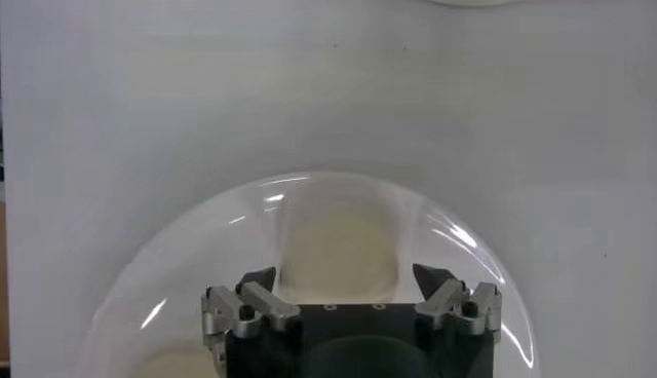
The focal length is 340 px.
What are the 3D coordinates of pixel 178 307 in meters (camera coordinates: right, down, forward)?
(-0.102, 0.075, 0.224)

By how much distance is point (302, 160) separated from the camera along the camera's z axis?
0.24 metres

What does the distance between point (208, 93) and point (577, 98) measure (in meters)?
0.28

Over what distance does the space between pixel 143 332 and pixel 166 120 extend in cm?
14.1

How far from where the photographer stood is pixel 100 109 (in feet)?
0.74

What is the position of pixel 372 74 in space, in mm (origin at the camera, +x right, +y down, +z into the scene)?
(29, -87, 243)

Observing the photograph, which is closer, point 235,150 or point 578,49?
point 235,150

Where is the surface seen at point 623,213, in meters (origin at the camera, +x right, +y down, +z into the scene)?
(0.235, 0.014, 0.269)

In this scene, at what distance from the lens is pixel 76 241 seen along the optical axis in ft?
0.75

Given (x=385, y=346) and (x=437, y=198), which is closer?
(x=385, y=346)

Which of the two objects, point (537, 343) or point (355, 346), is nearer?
point (355, 346)

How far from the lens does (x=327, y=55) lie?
0.785 feet

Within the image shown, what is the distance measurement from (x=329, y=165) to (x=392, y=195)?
0.05m

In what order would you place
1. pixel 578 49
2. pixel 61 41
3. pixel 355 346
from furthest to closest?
pixel 578 49 → pixel 61 41 → pixel 355 346

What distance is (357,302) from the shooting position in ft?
0.80

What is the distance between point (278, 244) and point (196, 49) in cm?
14.5

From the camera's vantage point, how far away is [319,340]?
0.14 metres

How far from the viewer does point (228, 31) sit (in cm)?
23.2

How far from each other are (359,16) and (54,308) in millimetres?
292

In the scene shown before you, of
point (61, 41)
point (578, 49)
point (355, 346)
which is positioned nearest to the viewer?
point (355, 346)

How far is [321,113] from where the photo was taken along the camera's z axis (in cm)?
24.0

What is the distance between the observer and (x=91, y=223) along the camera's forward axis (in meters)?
0.23

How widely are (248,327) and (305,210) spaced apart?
0.327 feet
